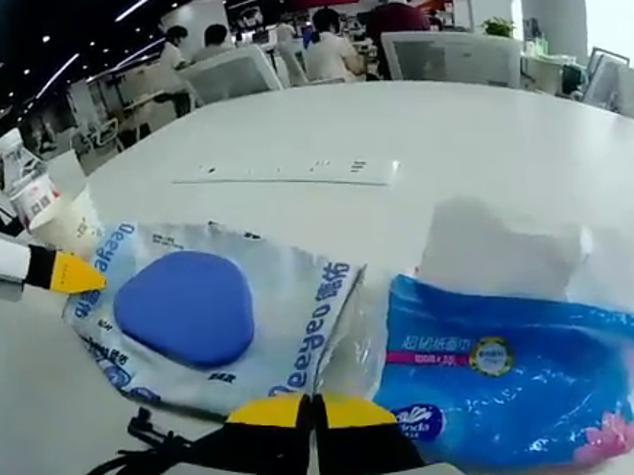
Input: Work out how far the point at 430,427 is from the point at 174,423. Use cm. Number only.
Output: 12.9
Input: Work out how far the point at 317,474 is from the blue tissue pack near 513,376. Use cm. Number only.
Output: 9.3
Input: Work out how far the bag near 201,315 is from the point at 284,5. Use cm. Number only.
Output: 374.9
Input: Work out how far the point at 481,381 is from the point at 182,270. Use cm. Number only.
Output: 19.9
